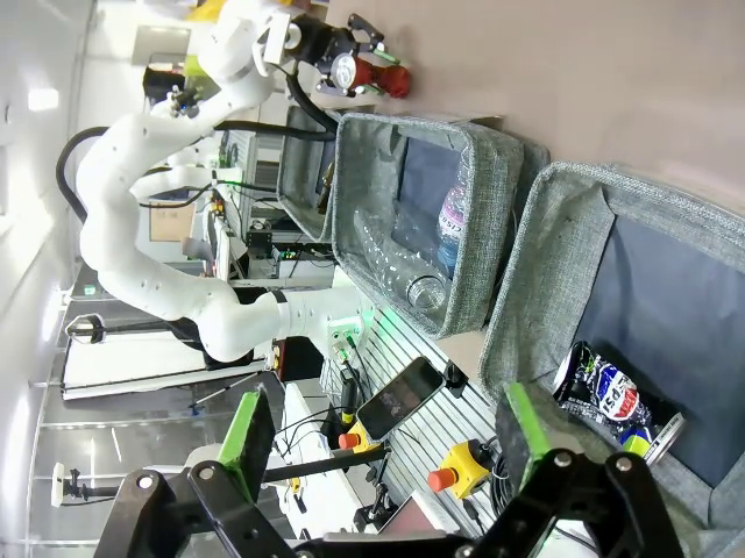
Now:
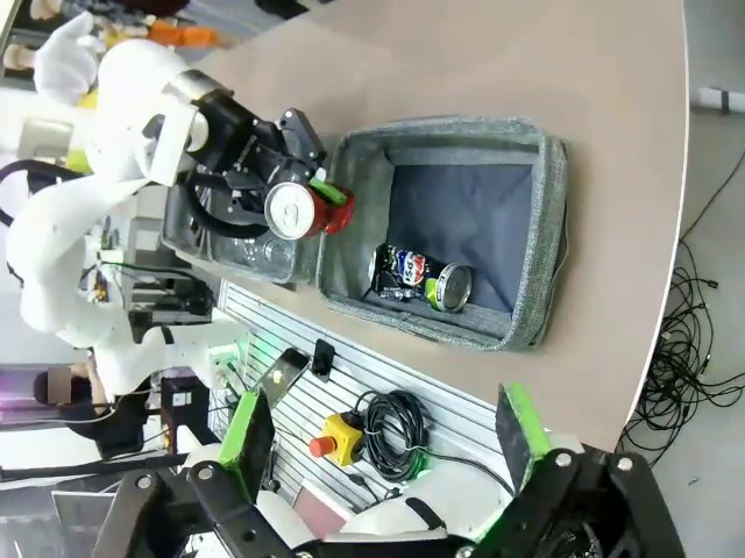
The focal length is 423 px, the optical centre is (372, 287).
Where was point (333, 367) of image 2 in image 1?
[467, 385]
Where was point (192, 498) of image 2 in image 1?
on the gripper
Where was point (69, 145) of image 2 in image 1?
[187, 50]
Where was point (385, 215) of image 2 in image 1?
[588, 282]
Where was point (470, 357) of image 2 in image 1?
hidden
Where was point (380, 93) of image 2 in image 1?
[594, 80]
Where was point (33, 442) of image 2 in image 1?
[139, 346]
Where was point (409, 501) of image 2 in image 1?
out of view
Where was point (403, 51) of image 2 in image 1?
[633, 22]
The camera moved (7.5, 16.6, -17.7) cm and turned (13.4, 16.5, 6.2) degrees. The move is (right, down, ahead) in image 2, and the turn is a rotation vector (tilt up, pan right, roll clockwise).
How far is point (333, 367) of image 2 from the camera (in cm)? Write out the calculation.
Match in image 1: (467, 385)
Lens distortion: small
Corrected for the turn = (467, 385) rotated by (-13.4, -16.5, -6.2) degrees = (362, 488)
Disparity in y = 488 - 367 = 121 px
Pixels from centre = 488 - 287 = 201 px
Depth = (focal length · move down - pixels from centre · move ahead) / disparity = (423 · 16.6 - 201 · (-17.7)) / 121 = (7021.8 - (-3557.7)) / 121 = 10579.5 / 121 = 87.4 cm
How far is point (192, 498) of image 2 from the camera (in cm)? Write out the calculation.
Match in image 1: it moves with the camera, so can't triangulate
Estimated depth ≈ 8.8 cm
